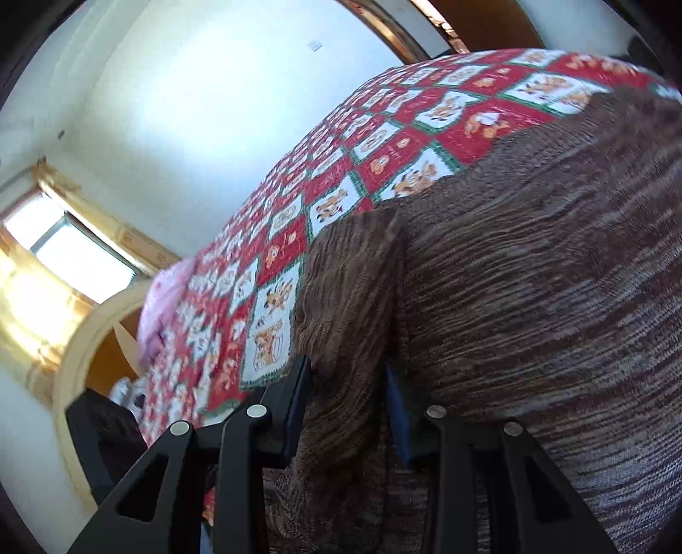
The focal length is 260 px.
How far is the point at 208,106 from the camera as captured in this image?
146.1 centimetres

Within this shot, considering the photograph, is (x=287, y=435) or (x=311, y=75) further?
(x=311, y=75)

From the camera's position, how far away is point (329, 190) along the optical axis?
342 mm

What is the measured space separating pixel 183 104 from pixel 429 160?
2264 millimetres

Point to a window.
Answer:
[73,252]

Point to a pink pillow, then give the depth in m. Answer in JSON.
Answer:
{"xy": [164, 307], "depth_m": 1.122}

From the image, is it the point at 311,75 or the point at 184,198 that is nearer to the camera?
the point at 311,75

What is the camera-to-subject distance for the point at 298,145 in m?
1.058

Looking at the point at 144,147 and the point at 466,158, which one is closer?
the point at 466,158

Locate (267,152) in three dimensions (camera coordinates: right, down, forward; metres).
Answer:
(-0.608, -1.121, 1.813)

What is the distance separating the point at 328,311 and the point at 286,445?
0.080 meters

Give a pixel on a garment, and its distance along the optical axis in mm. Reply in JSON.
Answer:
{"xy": [554, 277], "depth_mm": 80}

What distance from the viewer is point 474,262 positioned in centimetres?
11.0

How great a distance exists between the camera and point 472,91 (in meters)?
0.215

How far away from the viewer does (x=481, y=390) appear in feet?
0.273

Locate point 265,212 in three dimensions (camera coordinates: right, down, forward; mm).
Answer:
(-189, -195, 588)

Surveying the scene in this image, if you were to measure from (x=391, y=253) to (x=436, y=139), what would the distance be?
0.166 metres

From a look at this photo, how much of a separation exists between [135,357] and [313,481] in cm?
163.6

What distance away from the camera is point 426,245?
13.6 centimetres

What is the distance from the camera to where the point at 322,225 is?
0.301 meters
